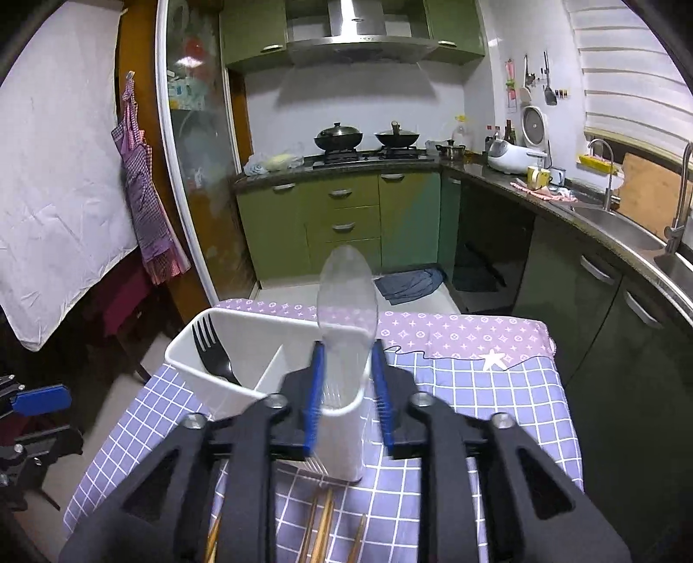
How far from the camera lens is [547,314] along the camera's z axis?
70.0 cm

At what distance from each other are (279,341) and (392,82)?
85.29 inches

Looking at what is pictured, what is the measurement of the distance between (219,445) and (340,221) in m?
1.646

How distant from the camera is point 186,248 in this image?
1117 mm

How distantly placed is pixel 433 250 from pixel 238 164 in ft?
4.888

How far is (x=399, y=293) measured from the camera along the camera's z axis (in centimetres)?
171.2

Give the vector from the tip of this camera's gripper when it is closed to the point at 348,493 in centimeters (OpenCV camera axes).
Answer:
(0.4, 16.1, 6.9)

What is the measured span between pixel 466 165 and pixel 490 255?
0.631 metres

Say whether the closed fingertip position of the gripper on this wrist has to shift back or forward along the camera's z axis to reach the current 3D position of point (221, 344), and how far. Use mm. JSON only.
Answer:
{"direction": "forward", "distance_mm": 81}

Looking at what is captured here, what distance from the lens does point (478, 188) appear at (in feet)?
3.472

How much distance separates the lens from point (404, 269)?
186.5cm

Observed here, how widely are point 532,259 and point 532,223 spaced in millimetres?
126

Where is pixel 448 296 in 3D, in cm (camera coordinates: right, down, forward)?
(68.5, 6.8, 165.9)

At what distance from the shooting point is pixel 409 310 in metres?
1.587

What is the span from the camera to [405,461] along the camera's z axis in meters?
0.222

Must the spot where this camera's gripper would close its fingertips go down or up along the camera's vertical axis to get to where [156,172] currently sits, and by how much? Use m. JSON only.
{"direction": "up", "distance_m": 0.541}

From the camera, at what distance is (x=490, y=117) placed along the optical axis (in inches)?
54.37

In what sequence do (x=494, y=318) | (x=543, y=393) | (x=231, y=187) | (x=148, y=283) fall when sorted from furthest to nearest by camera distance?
(x=231, y=187) > (x=148, y=283) > (x=494, y=318) > (x=543, y=393)

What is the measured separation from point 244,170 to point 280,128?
18.50 inches

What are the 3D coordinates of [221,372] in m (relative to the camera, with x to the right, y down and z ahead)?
(-0.104, 0.074, 0.203)

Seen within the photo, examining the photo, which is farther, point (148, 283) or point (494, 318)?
point (148, 283)

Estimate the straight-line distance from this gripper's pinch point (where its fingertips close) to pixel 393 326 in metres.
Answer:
0.282

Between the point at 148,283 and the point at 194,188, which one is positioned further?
the point at 148,283

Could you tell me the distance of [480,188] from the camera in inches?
41.11

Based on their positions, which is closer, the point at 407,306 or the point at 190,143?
the point at 190,143

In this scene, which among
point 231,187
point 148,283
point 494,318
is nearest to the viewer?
point 494,318

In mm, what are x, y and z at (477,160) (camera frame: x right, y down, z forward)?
(943, -882, 1553)
